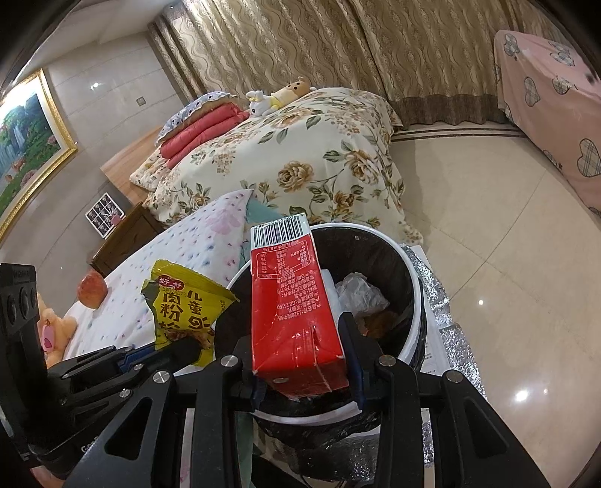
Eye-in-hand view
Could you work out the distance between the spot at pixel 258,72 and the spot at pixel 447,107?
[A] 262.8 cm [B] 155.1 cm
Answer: B
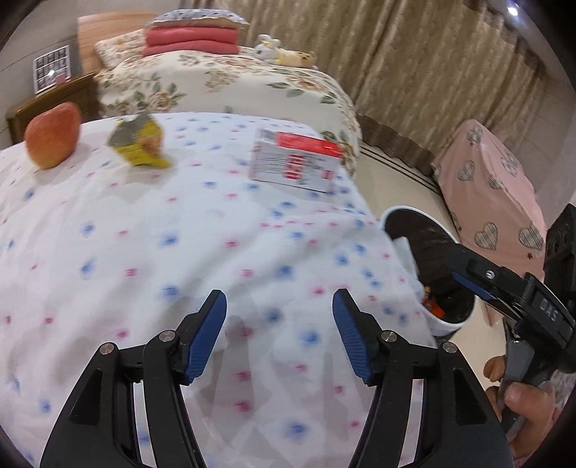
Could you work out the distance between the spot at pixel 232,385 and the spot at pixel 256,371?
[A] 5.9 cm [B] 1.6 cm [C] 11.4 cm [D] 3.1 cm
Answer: B
